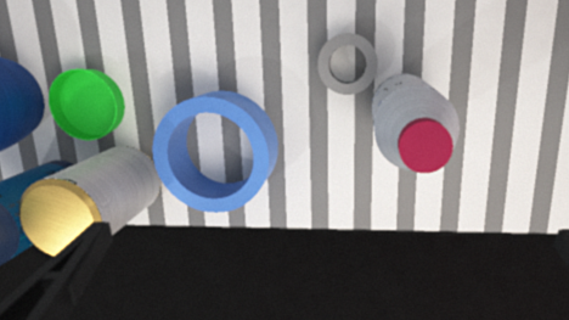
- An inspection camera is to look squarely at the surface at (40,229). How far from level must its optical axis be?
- 90 deg
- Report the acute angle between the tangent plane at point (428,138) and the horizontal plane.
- 0 deg
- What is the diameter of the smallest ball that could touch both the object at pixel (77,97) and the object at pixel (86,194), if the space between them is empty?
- 1.3 cm
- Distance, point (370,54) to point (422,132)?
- 16.3 cm
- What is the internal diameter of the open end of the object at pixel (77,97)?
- 6.2 cm
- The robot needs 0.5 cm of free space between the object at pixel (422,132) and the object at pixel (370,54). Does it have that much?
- Yes
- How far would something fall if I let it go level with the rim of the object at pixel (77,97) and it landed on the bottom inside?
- 1.4 cm
